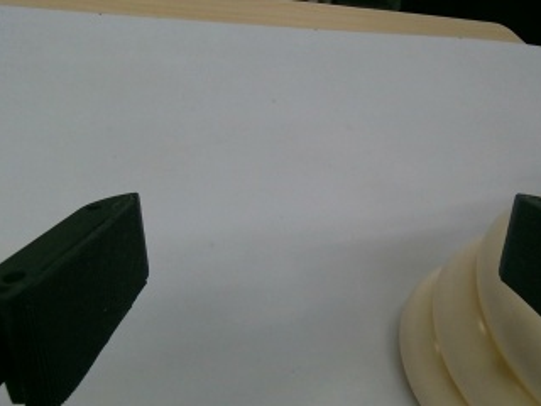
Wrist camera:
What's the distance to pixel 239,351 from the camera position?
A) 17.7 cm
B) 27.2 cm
A
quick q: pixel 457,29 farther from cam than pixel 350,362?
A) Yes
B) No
A
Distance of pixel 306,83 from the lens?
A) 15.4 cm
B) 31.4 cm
B
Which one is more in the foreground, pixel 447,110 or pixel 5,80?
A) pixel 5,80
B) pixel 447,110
A
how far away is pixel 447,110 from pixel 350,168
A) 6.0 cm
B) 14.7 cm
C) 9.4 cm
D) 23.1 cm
B
